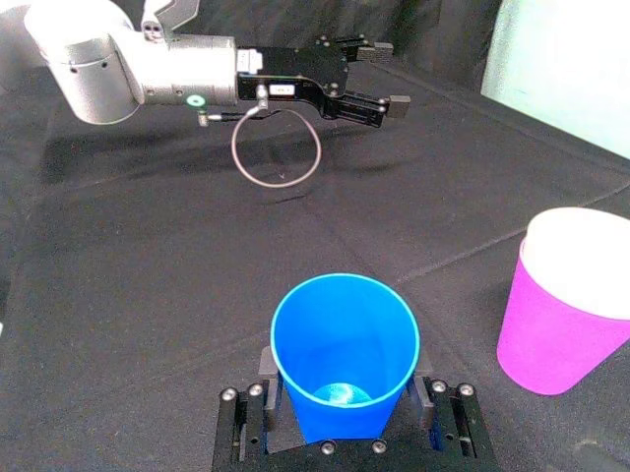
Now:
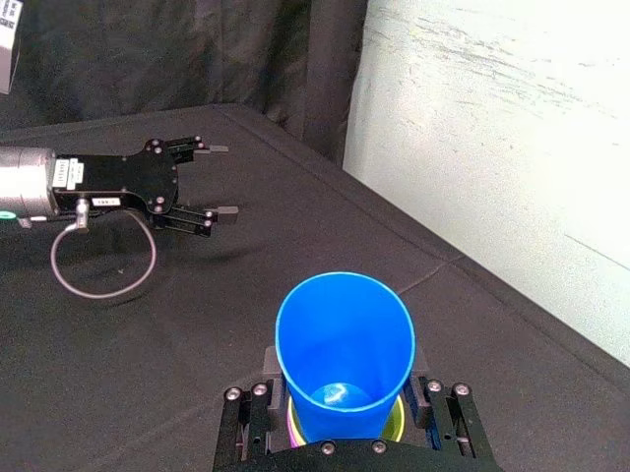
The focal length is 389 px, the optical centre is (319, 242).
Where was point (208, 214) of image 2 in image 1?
[381, 101]
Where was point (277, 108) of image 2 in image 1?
[405, 53]
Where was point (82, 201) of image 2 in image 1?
[261, 87]
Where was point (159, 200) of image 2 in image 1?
[334, 85]
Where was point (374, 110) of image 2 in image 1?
[514, 49]
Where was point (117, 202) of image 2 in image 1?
[292, 90]
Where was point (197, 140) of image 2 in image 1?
[361, 37]
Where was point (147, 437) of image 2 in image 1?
hidden
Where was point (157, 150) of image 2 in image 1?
[326, 44]
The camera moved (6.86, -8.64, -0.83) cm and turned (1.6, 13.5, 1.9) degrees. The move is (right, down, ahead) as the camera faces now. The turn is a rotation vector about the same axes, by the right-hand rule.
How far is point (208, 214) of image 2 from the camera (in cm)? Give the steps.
Match in image 1: (381, 101)
Lens distortion: small
With the camera's turn undone = (381, 101) rotated by (-1.6, -13.5, -1.9) degrees = (284, 114)
Disparity in y = 114 - 214 = -100 px
Pixels from centre = 114 - 242 = -128 px
Depth = (focal length * move down - pixels from centre * move ahead) / disparity = (389 * (-8.64) - (-128) * (-0.83)) / (-100) = (-3360.96 - 106.24) / (-100) = -3467.2 / (-100) = 34.7 cm
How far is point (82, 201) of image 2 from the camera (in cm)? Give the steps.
Match in image 1: (261, 87)
Lens distortion: small
With the camera's turn undone = (261, 87) rotated by (-1.6, -13.5, -1.9) degrees = (158, 93)
Disparity in y = 93 - 201 = -108 px
Pixels from centre = 93 - 242 = -149 px
Depth = (focal length * move down - pixels from centre * move ahead) / disparity = (389 * (-8.64) - (-149) * (-0.83)) / (-108) = (-3360.96 - 123.67) / (-108) = -3484.63 / (-108) = 32.3 cm
